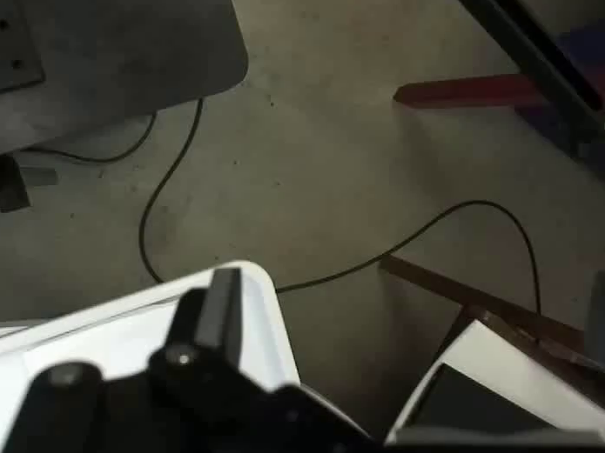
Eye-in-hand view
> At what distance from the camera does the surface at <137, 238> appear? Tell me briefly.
Roughly 1.33 meters from the viewpoint.
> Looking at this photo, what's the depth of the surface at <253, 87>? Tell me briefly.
Around 1.36 meters.
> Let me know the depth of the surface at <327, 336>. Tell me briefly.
Close to 1.48 meters.
